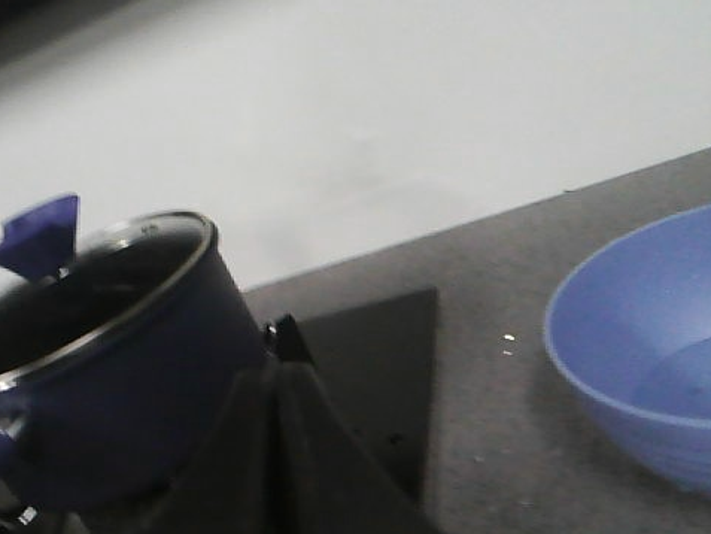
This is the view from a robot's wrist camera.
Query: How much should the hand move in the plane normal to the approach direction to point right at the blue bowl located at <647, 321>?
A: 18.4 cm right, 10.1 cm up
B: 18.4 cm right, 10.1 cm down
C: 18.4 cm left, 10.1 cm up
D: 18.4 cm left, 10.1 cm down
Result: B
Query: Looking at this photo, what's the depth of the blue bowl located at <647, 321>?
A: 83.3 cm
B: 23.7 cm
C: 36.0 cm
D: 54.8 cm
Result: C
